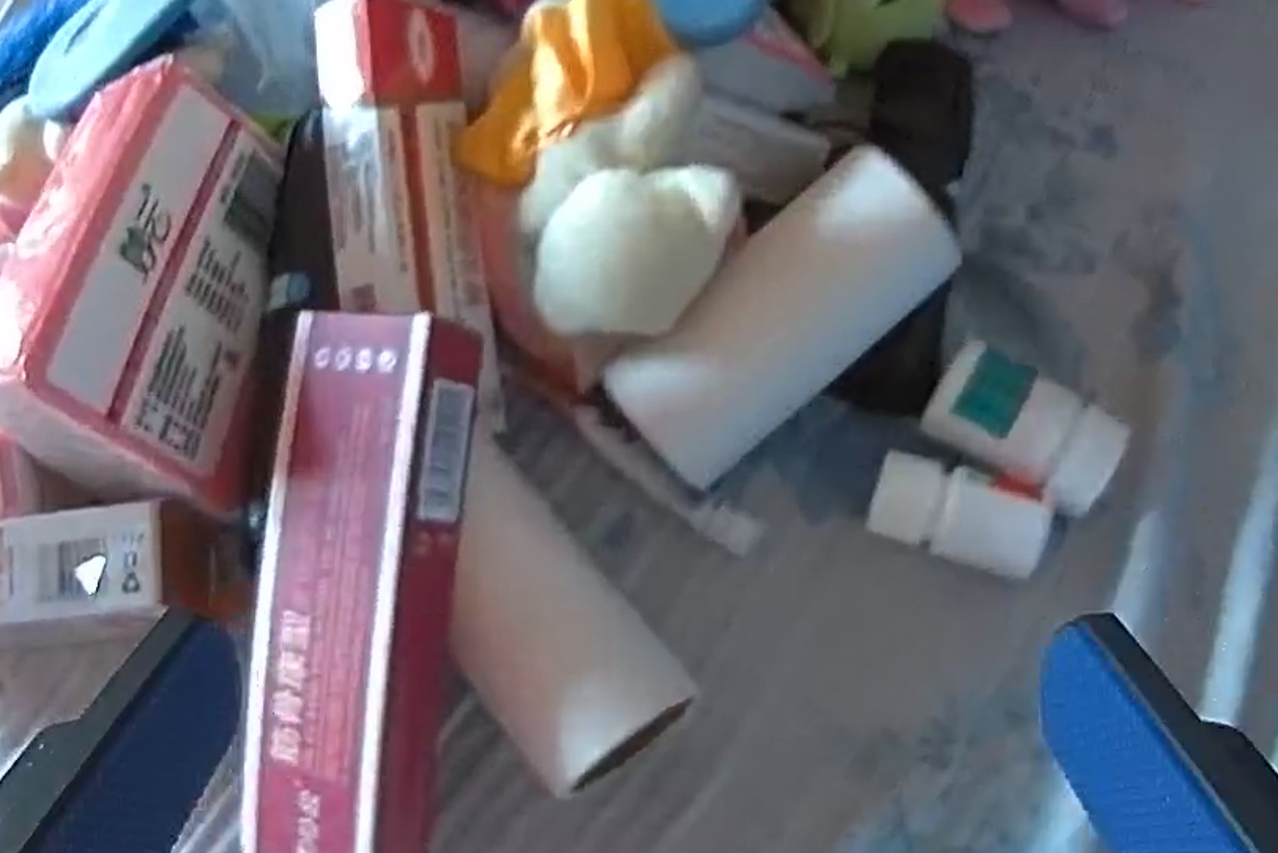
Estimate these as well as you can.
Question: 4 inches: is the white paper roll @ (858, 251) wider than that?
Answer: No.

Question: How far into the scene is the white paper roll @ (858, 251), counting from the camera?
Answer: 10 inches.

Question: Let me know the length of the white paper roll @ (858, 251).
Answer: 4 inches.

